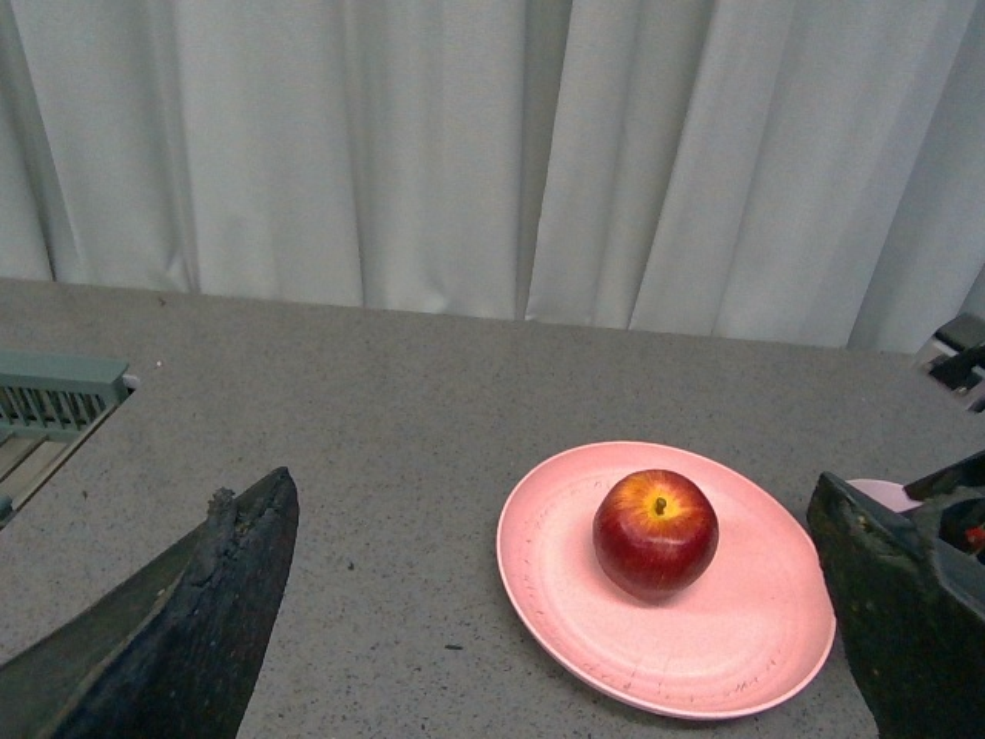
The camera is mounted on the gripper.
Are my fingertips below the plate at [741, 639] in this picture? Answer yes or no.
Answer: No.
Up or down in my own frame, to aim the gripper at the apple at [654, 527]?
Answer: It's down.
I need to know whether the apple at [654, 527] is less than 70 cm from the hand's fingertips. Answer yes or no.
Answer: Yes
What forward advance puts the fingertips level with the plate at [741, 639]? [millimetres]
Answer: About 175 mm along the axis.
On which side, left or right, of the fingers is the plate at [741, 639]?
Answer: Right, judging by the image.
